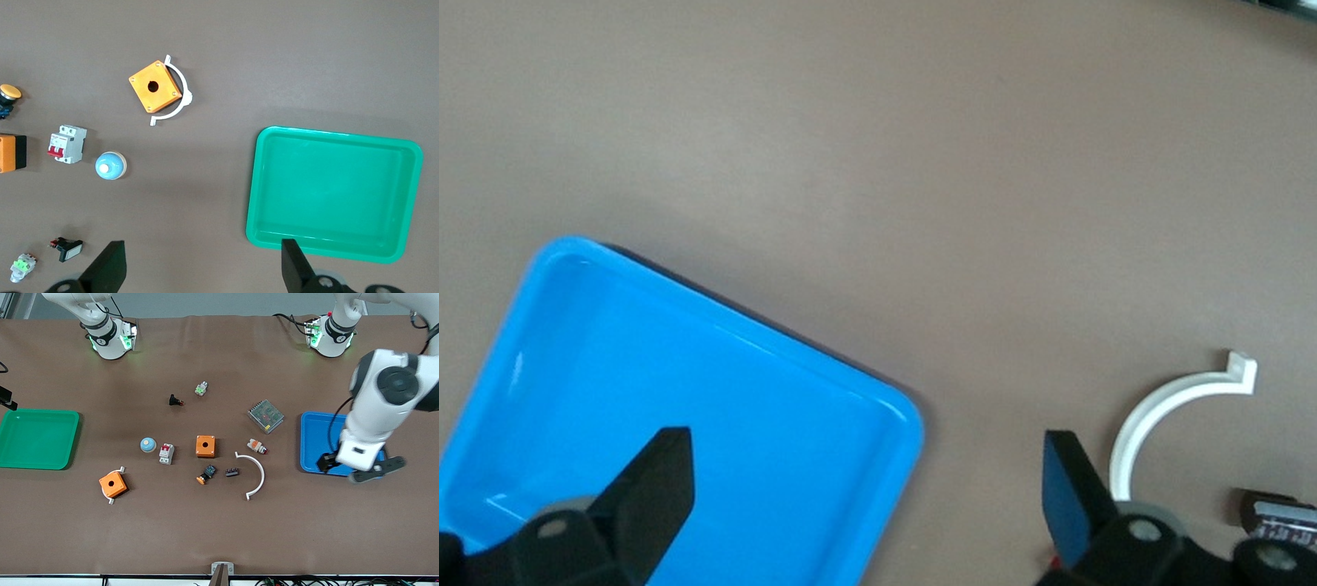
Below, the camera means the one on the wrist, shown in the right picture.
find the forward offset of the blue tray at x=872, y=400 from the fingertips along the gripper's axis That'd be 30.1 centimetres.
